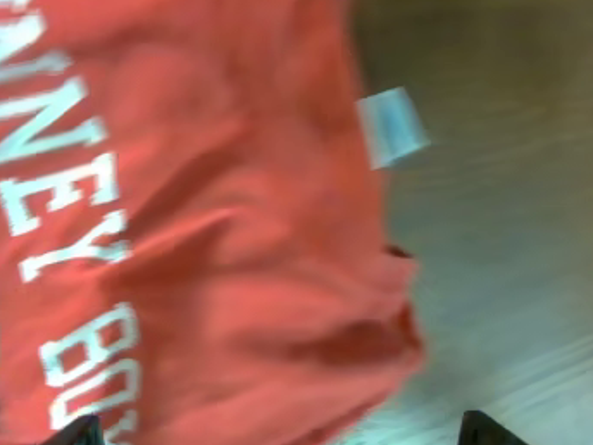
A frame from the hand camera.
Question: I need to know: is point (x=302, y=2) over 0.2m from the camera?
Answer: yes

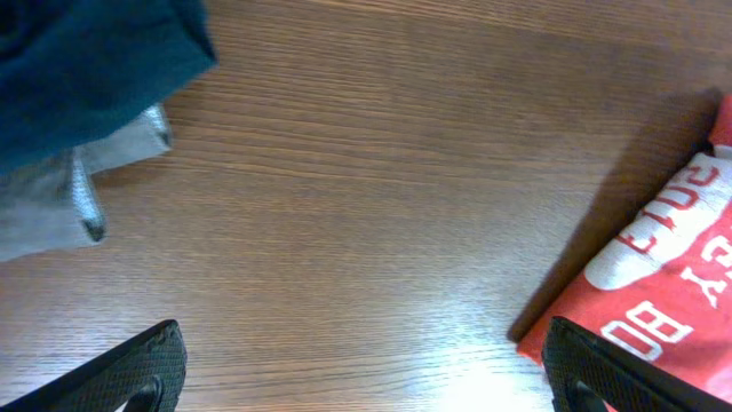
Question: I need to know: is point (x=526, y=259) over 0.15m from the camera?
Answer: yes

